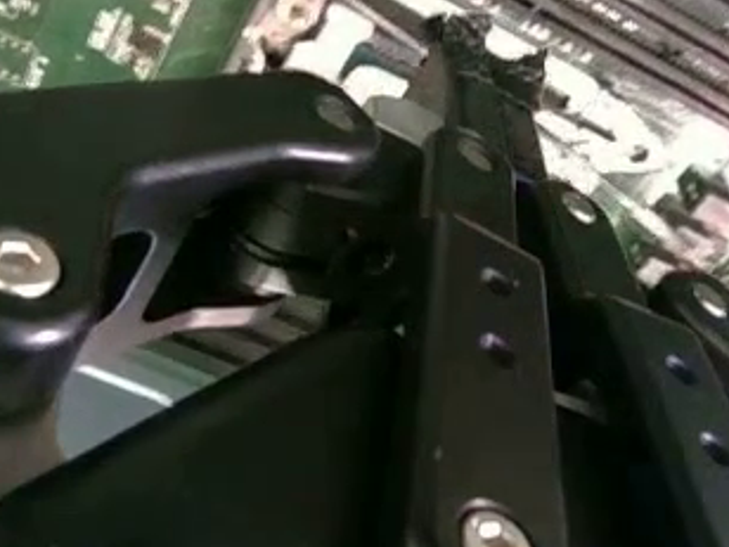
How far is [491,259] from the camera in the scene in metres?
0.095

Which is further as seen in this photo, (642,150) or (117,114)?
(642,150)

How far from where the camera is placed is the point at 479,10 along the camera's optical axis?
0.603 ft

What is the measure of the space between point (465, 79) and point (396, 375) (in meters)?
0.071

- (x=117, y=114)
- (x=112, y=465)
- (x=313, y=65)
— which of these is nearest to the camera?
(x=112, y=465)

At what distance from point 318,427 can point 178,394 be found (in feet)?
0.604

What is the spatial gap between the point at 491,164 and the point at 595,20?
81 mm

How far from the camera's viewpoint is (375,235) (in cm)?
11.0

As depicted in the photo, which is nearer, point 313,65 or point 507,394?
point 507,394

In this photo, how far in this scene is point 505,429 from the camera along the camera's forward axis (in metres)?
0.075

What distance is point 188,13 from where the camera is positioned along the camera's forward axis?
189 mm

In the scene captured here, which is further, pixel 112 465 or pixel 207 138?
pixel 207 138

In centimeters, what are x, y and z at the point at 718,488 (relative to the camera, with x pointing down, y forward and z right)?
(1.8, 7.8, 2.9)

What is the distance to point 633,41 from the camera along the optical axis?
0.186 m

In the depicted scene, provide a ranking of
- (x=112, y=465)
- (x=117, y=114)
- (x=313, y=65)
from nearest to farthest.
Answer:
(x=112, y=465)
(x=117, y=114)
(x=313, y=65)

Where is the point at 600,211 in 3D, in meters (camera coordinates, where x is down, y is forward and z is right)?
(-0.008, 0.125, 0.032)

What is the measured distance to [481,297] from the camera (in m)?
0.089

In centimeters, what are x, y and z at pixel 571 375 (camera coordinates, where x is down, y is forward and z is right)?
(1.1, 10.1, 2.2)

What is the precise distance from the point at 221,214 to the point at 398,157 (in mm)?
25

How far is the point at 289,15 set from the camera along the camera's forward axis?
0.182m

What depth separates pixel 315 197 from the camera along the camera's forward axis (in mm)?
106

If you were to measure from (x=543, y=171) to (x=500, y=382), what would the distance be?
5.6 centimetres

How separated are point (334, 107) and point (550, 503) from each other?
0.058 m
